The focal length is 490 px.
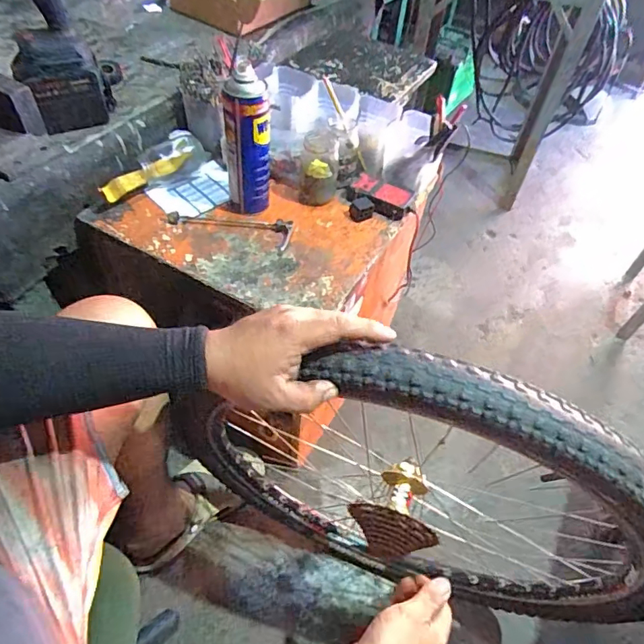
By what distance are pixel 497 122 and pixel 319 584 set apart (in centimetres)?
164.7

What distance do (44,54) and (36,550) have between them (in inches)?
26.21

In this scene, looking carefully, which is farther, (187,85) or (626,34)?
(626,34)

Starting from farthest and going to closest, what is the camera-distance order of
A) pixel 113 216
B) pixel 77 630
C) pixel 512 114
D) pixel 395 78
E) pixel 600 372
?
1. pixel 512 114
2. pixel 600 372
3. pixel 395 78
4. pixel 113 216
5. pixel 77 630

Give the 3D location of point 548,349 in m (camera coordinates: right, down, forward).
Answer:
(0.594, 0.073, 1.289)

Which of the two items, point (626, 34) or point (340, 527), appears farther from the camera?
point (626, 34)

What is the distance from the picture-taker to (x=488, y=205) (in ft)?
5.321

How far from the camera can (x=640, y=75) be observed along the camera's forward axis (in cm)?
219.9

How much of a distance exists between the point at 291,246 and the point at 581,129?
68.21 inches

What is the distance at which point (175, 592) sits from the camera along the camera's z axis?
0.865 meters

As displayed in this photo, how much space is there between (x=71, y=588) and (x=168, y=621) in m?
0.419

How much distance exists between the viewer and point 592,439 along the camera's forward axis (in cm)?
39.7

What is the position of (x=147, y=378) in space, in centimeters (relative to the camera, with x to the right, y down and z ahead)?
(-16.3, 5.3, 45.8)

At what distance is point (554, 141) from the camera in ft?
6.183

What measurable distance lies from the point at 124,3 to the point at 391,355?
1.158 metres

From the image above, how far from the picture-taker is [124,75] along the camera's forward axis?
0.921 metres

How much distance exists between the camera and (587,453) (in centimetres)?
39.3

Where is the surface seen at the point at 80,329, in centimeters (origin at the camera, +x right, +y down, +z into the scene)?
(-21.4, 0.7, 43.4)

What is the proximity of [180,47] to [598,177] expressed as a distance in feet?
5.167

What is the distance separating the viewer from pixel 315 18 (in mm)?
1186

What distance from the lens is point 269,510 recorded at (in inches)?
34.64

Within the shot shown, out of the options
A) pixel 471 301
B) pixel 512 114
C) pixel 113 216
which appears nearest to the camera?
pixel 113 216

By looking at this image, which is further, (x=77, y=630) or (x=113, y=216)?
(x=113, y=216)
